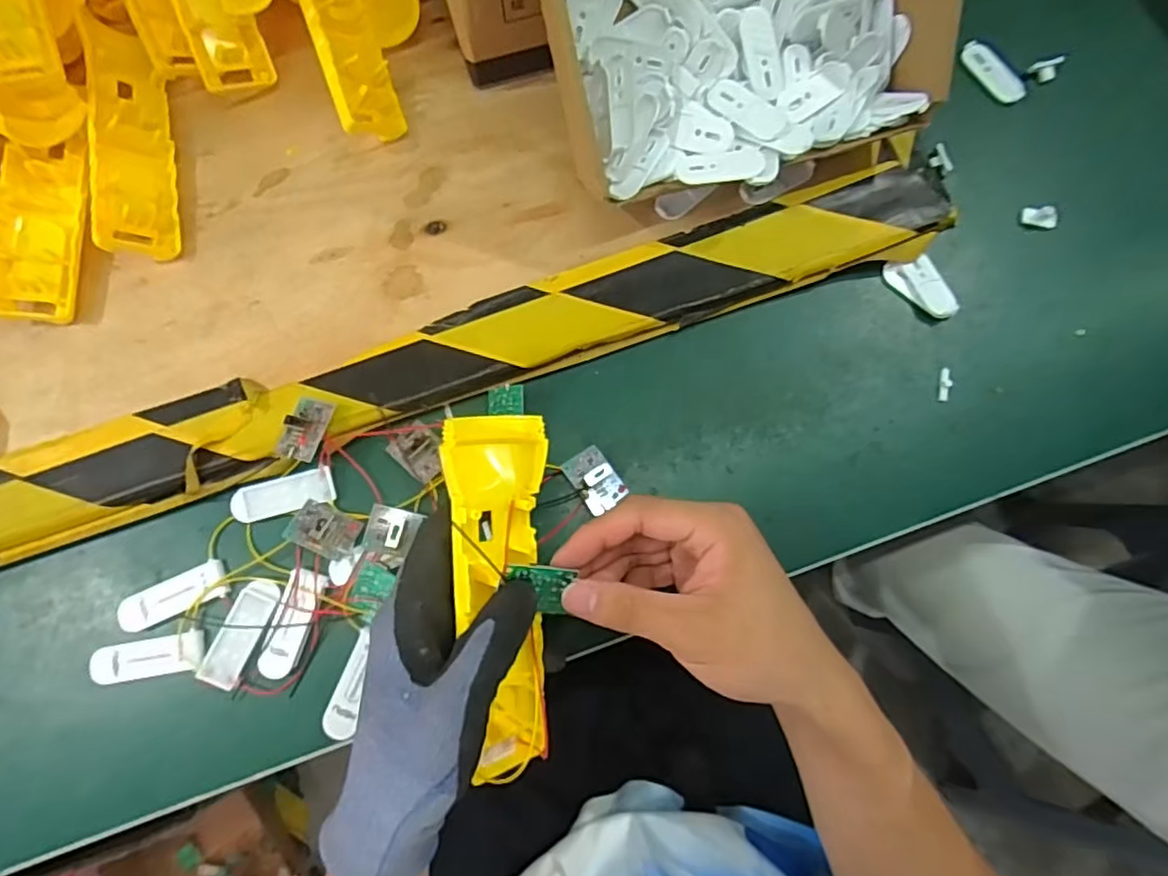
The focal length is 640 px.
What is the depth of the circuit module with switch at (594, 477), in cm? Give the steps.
Edge pixels: (576, 453), (614, 507)
Real size: about 3.8 cm
Size in the image = sqrt((614 - 576)^2 + (507 - 453)^2) = 66 px
Distance from the camera = focal length * real size / size in the image = 640 * 3.8 / 66 = 36.8 cm
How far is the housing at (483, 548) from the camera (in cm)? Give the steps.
Edge pixels: (495, 414), (492, 783)
Real size: about 17.1 cm
Size in the image = sqrt((495 - 492)^2 + (783 - 414)^2) = 369 px
Distance from the camera = focal length * real size / size in the image = 640 * 17.1 / 369 = 29.7 cm
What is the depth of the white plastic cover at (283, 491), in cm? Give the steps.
Edge pixels: (229, 509), (334, 483)
Real size: about 6.2 cm
Size in the image = sqrt((334 - 229)^2 + (509 - 483)^2) = 108 px
Distance from the camera = focal length * real size / size in the image = 640 * 6.2 / 108 = 36.7 cm
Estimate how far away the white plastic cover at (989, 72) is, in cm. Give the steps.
Edge pixels: (964, 44), (1019, 101)
Real size: about 5.4 cm
Size in the image = sqrt((1019 - 964)^2 + (101 - 44)^2) = 79 px
Distance from the camera = focal length * real size / size in the image = 640 * 5.4 / 79 = 43.7 cm
